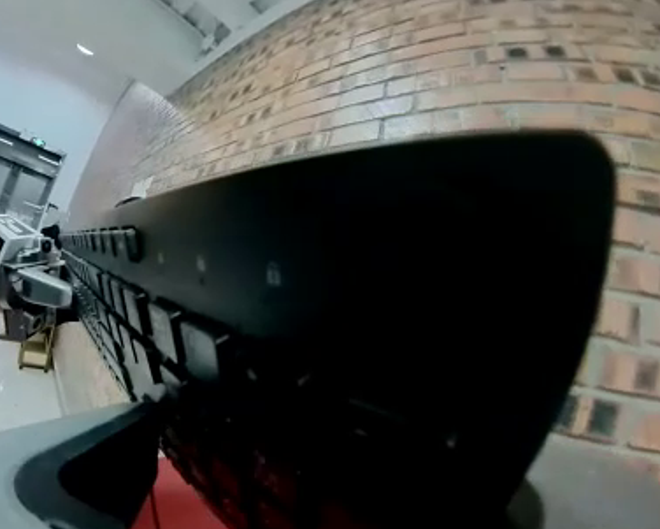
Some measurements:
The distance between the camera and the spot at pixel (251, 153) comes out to 0.74 m.
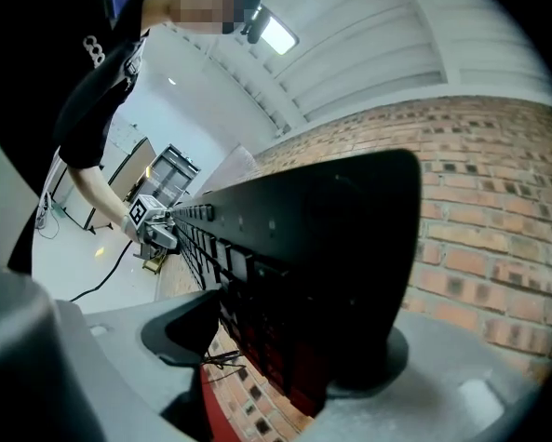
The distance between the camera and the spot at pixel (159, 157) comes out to 4.28 m.
